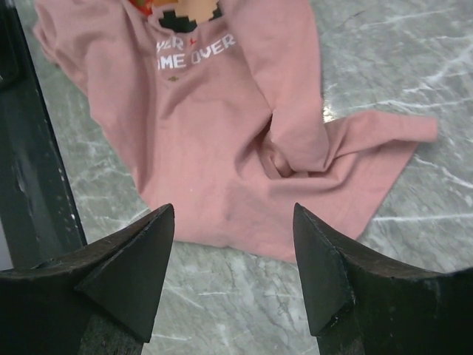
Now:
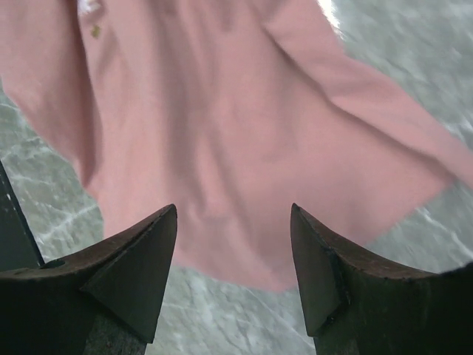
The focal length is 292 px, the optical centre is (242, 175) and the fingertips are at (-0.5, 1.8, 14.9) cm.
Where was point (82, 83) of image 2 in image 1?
[143, 109]
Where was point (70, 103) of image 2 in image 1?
[135, 121]
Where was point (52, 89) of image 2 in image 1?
[123, 112]
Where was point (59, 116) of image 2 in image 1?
[126, 130]
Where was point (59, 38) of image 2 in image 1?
[130, 80]
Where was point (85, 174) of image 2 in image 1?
[141, 180]
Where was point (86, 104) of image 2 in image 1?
[146, 124]
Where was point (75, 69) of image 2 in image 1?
[140, 100]
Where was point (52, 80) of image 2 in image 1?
[124, 106]
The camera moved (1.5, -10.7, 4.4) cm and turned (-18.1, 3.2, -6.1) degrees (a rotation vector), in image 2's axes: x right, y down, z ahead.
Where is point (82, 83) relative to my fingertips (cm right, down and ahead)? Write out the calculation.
In image 1: (143, 109)
Lens distortion: small
With the camera's turn undone = (143, 109) rotated by (18.1, -3.2, 6.1) degrees = (123, -16)
Parallax in y = -16 - 83 = -99 px
Pixels from centre = -16 - 175 = -191 px
Depth = (focal length · move down - pixels from centre · move ahead) / parallax = (292 · (-10.7) - (-191) · 4.4) / (-99) = (-3124.4 - (-840.4)) / (-99) = -2284 / (-99) = 23.1 cm
Right of the camera ≈ -12.9 cm
Down from the camera ≈ -7.3 cm
Offset = (right, down, depth) - fingertips = (-12.9, -7.3, 23.1) - (-0.5, 1.8, 14.9) = (-12.4, -9.1, 8.2) cm
Between the fingers? no
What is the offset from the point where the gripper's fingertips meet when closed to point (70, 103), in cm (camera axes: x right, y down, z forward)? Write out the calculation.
In image 1: (135, 121)
Lens distortion: small
With the camera's turn undone = (135, 121) rotated by (18.1, -3.2, 6.1) degrees = (114, -1)
Parallax in y = -1 - 103 = -104 px
Pixels from centre = -1 - 175 = -176 px
Depth = (focal length · move down - pixels from centre · move ahead) / parallax = (292 · (-10.7) - (-176) · 4.4) / (-104) = (-3124.4 - (-774.4)) / (-104) = -2350 / (-104) = 22.6 cm
Right of the camera ≈ -13.5 cm
Down from the camera ≈ -5.7 cm
Offset = (right, down, depth) - fingertips = (-13.5, -5.7, 22.6) - (-0.5, 1.8, 14.9) = (-13.0, -7.5, 7.7) cm
Between the fingers? no
